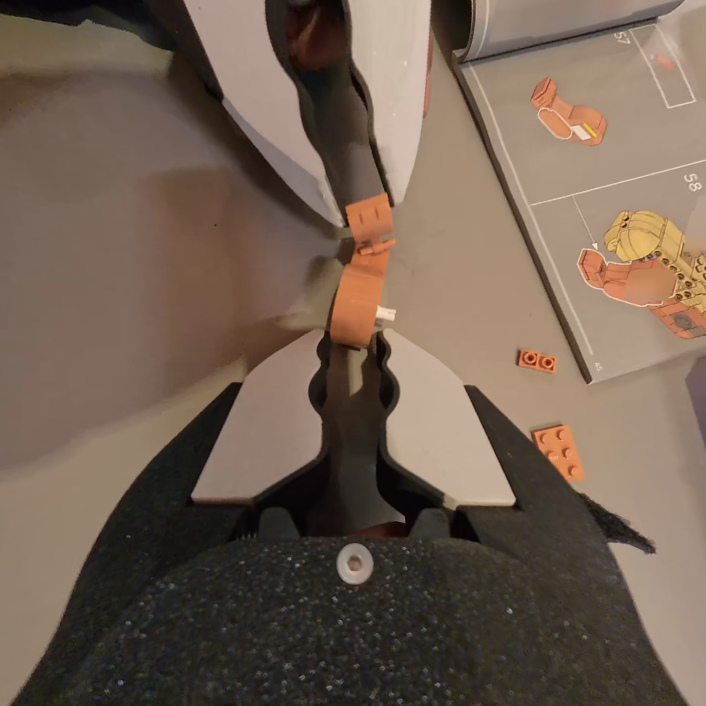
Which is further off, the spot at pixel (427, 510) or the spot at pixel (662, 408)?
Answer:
the spot at pixel (662, 408)
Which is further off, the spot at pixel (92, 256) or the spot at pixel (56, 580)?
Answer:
the spot at pixel (92, 256)
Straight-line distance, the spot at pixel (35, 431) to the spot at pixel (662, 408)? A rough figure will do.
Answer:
12 inches
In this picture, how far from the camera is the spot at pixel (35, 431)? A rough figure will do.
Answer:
5 inches
